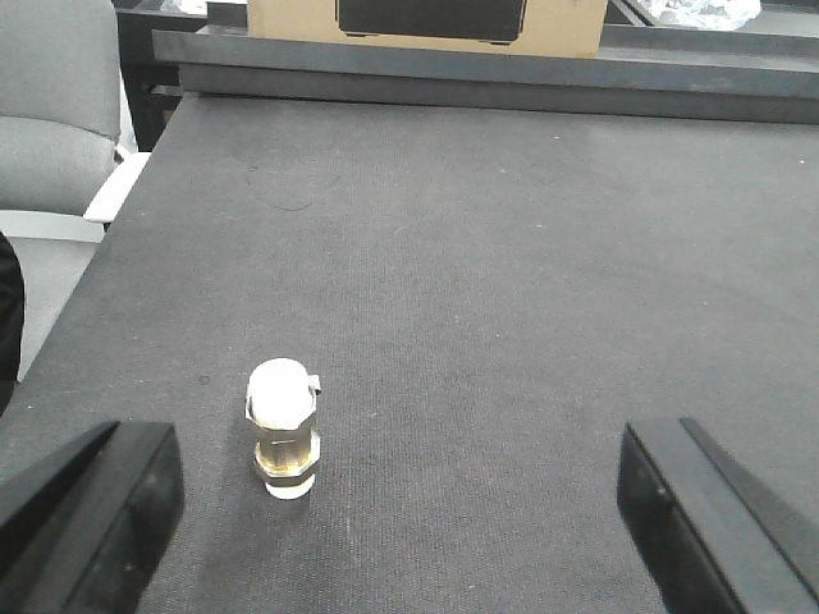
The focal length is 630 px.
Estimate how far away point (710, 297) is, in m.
0.594
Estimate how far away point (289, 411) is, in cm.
35.6
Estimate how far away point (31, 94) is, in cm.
105.8
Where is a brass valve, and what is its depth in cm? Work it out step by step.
Pixel: (279, 408)
Edges: (254, 428), (314, 428)
Apparent span = 314 - 254 = 60 px
True span ≈ 3.5 cm
Distance from the camera = focal length * true span / apparent span = 630 * 3.5 / 60 = 36.8 cm
